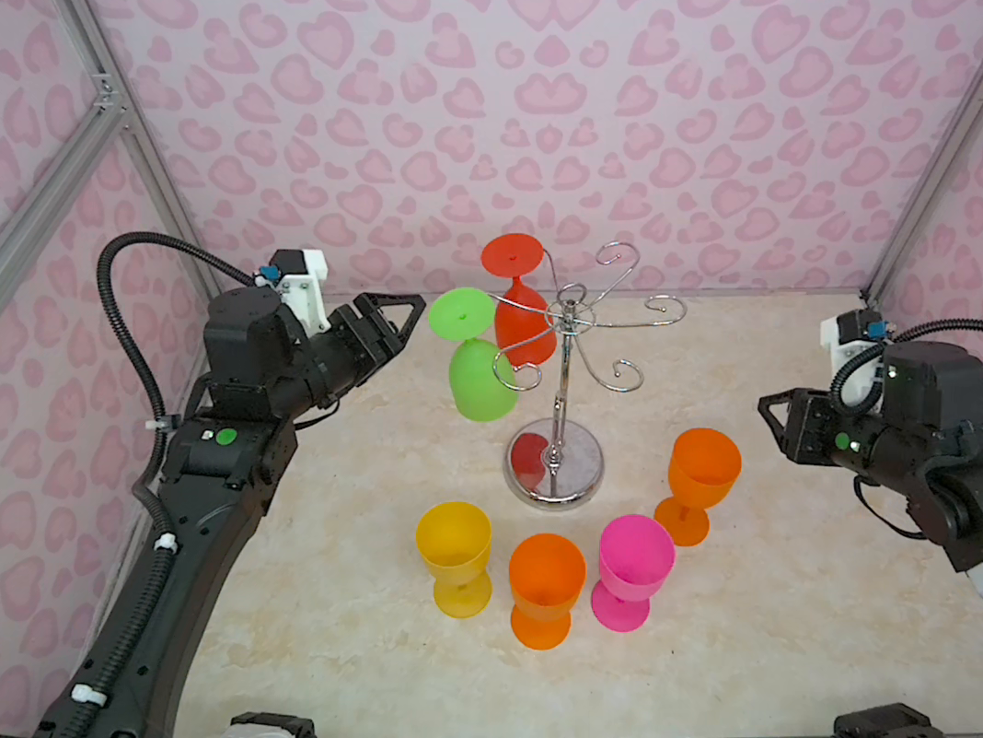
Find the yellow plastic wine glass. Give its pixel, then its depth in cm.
(456, 547), 83.2 cm
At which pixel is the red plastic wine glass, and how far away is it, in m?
(529, 335), 0.742 m
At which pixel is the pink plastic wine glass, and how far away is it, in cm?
(635, 555), 80.5 cm
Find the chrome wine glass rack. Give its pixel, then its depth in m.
(545, 458), 1.005 m
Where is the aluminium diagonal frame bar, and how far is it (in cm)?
(103, 112), 90.6 cm
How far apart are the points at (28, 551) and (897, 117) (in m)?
1.289
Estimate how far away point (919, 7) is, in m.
0.895
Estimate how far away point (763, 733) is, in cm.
79.1
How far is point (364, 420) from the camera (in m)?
1.071
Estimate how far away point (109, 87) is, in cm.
91.9
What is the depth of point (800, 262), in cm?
121.9
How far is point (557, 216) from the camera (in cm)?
114.0
